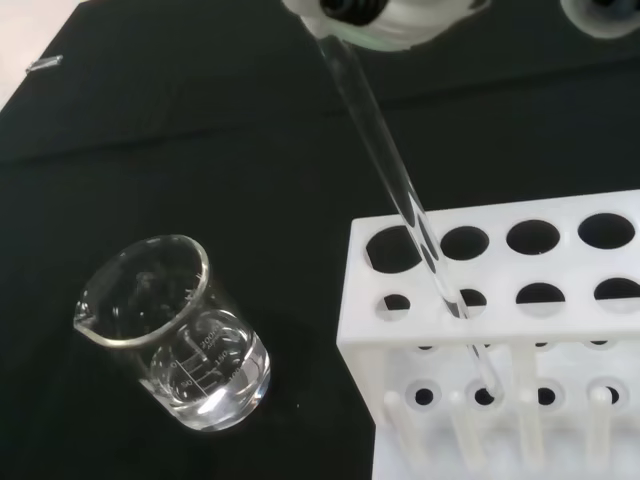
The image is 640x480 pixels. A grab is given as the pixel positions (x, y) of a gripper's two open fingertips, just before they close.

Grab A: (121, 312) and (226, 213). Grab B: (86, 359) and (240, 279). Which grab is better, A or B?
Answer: B

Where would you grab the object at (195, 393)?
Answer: [[95, 381], [236, 267]]

